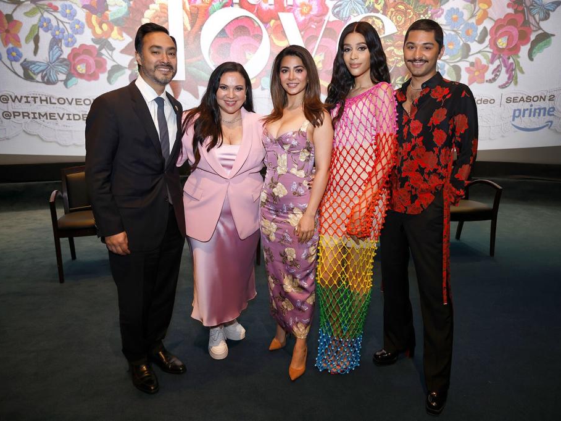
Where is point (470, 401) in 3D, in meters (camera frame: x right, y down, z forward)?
(0.94, 0.94, 2.11)

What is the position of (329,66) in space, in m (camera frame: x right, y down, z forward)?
(0.61, -1.77, 5.24)

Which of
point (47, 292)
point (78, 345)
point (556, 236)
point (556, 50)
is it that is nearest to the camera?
point (78, 345)

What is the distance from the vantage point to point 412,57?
1.89 m

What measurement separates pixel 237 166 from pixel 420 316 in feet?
5.55

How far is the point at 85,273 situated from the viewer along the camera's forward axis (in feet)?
12.1

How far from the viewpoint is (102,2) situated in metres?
4.75

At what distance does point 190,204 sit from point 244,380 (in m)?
0.98

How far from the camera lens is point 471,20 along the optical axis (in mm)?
5402

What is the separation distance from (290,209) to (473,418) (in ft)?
4.27

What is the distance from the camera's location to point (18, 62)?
4.84 meters

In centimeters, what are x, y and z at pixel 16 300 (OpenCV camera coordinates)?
(-194, 66, 316)

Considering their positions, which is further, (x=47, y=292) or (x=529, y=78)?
(x=529, y=78)

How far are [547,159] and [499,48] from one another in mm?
1957

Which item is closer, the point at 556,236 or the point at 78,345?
the point at 78,345

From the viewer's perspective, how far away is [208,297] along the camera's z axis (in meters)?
2.39

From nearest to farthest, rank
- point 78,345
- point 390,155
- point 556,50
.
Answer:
point 390,155 → point 78,345 → point 556,50

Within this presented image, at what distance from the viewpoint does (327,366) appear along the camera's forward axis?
2307 millimetres

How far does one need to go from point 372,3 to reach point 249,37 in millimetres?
1529

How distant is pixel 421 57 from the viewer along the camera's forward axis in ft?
6.15

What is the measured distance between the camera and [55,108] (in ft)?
16.5

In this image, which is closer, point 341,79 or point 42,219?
point 341,79

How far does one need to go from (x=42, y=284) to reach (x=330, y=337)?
2.48m
